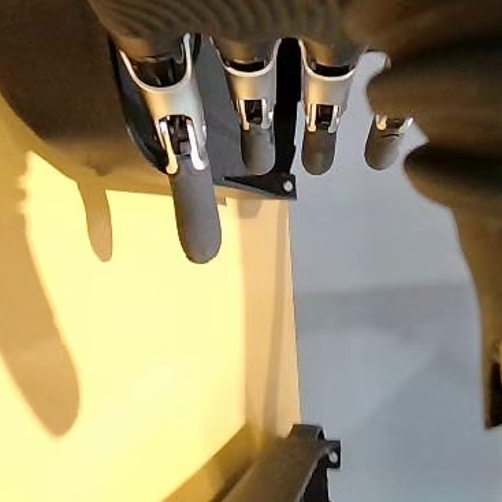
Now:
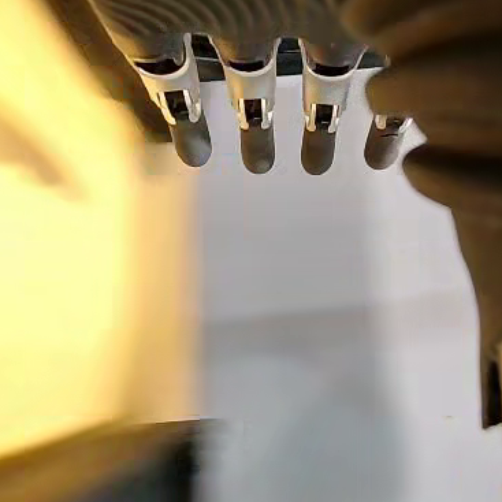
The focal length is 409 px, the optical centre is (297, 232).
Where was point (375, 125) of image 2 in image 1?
on the gripper
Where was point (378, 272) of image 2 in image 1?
hidden
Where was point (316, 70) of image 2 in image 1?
on the gripper
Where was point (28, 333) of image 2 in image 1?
[193, 371]
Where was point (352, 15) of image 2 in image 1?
on the gripper
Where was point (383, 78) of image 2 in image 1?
on the gripper
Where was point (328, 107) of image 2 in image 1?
on the gripper
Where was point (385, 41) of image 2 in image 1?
on the gripper
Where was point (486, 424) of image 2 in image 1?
on the gripper
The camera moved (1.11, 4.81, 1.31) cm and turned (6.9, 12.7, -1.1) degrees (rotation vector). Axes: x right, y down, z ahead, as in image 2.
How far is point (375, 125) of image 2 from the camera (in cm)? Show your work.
Same point in image 1: it moves with the camera, so can't triangulate
Depth ≈ 15.5 cm
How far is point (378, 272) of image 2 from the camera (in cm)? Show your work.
Same point in image 1: hidden, so can't triangulate
Depth ≈ 75.4 cm
